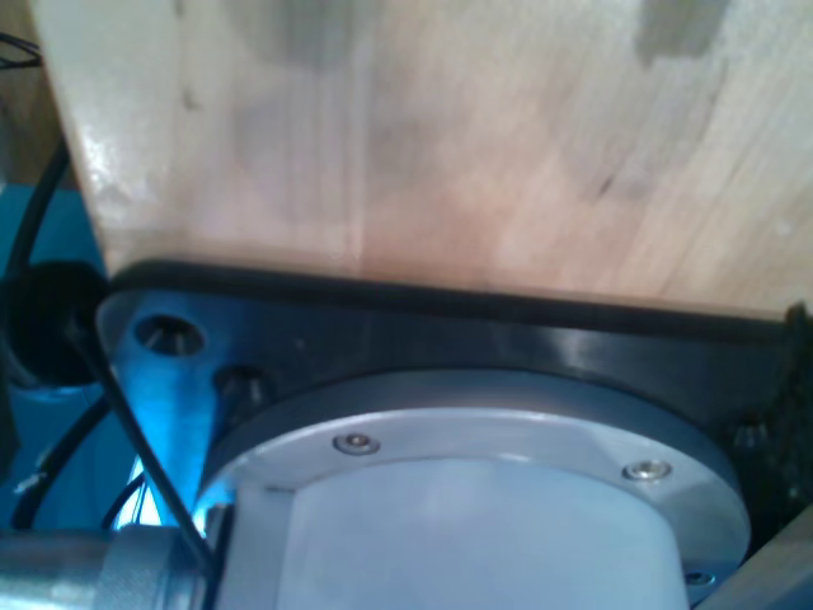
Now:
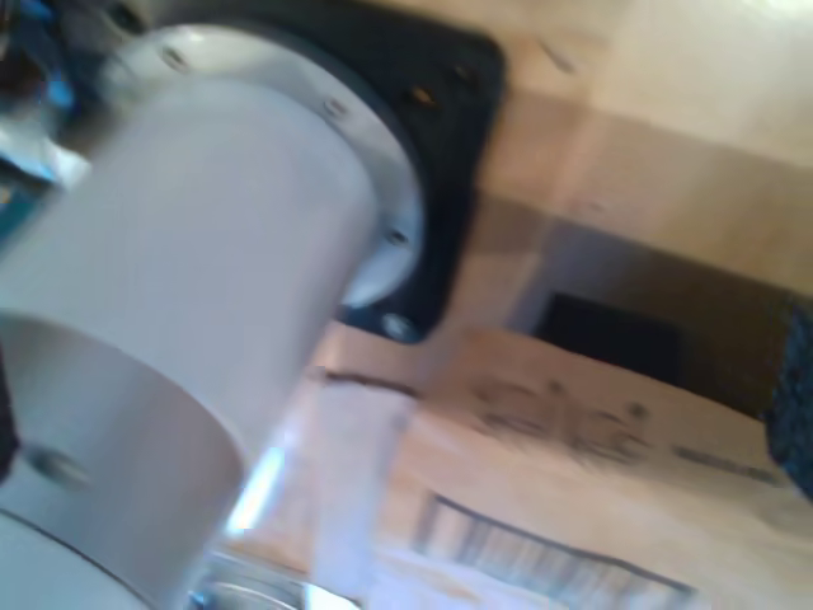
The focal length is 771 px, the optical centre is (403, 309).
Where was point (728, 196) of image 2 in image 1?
out of view
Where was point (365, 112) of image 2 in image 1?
[701, 473]
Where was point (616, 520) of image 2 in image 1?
out of view
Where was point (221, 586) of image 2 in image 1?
out of view
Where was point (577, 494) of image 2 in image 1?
out of view
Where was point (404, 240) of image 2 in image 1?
[697, 580]
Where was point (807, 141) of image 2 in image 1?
out of view
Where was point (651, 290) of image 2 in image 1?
out of view
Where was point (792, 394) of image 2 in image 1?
on the gripper
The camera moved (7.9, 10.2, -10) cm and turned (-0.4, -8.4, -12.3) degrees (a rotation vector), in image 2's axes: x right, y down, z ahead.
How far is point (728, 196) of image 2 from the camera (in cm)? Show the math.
In image 1: out of view, so can't triangulate
Depth by eye: about 23.3 cm
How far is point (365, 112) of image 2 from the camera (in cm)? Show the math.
In image 1: (701, 473)
Lens distortion: small
With the camera's turn undone = (701, 473) rotated by (0.4, 8.4, 12.3) degrees = (793, 555)
Disparity in y = 555 - 112 = 443 px
Pixels from centre = 555 - 309 = 246 px
Depth = (focal length * move down - pixels from centre * move ahead) / disparity = (771 * 10.2 - 246 * (-10)) / 443 = (7864.2 - (-2460)) / 443 = 10324.2 / 443 = 23.3 cm
